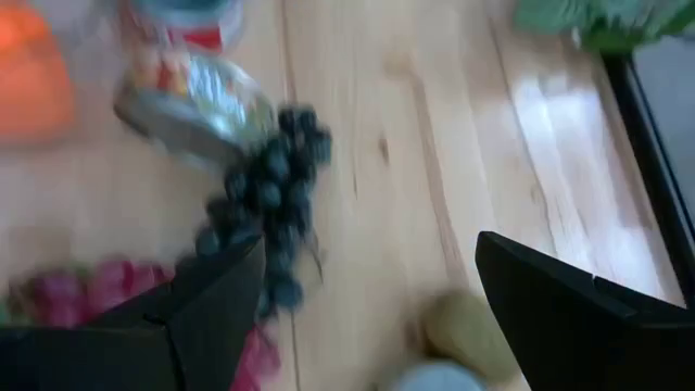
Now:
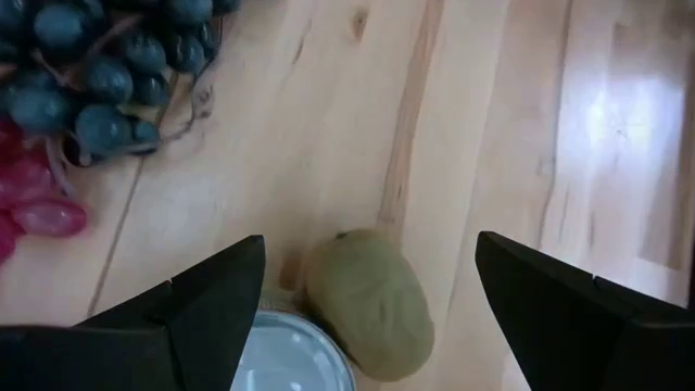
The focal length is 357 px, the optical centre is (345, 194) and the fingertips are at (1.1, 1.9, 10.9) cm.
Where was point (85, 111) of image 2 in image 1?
[276, 289]
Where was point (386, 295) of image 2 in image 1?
[491, 332]
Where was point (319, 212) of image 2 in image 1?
[411, 286]
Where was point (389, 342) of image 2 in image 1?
[501, 359]
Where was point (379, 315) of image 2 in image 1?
[489, 345]
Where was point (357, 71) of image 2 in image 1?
[396, 182]
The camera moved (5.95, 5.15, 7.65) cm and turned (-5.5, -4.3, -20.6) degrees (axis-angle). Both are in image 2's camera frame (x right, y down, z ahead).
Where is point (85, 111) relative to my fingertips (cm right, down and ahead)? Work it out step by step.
Same point in image 1: (276, 289)
Lens distortion: small
Corrected for the turn = (276, 289) rotated by (5.5, 4.3, 20.6) degrees = (282, 228)
Shift in x = 282 - 85 = 197 px
Pixels from centre = 282 - 345 = -63 px
Depth = (focal length · move right - pixels from centre · move ahead) / shift = (357 · 5.95 - (-63) · 7.65) / 197 = (2124.15 - (-481.95)) / 197 = 2606.1 / 197 = 13.2 cm
Right of the camera ≈ -9.8 cm
Down from the camera ≈ -3.1 cm
Offset = (right, down, depth) - fingertips = (-9.8, -3.1, 13.2) - (1.1, 1.9, 10.9) = (-10.9, -5.0, 2.3) cm
Between the fingers? no
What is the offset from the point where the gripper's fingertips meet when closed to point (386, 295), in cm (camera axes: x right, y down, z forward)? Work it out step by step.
Same point in image 1: (491, 332)
Lens distortion: small
Corrected for the turn = (491, 332) rotated by (5.5, 4.3, 20.6) degrees = (464, 344)
Shift in x = 464 - 386 = 78 px
Pixels from centre = 464 - 345 = 119 px
Depth = (focal length · move right - pixels from centre · move ahead) / shift = (357 · 5.95 - 119 · 7.65) / 78 = (2124.15 - 910.35) / 78 = 1213.8 / 78 = 15.6 cm
Right of the camera = (x - centre x) · depth / focal length = (386 - 345) · 15.6 / 357 = 1.8 cm
Down from the camera = (y - centre y) · depth / focal length = (295 - 194) · 15.6 / 357 = 4.4 cm
Offset = (right, down, depth) - fingertips = (1.8, 4.4, 15.6) - (1.1, 1.9, 10.9) = (0.7, 2.5, 4.7) cm
Between the fingers? no
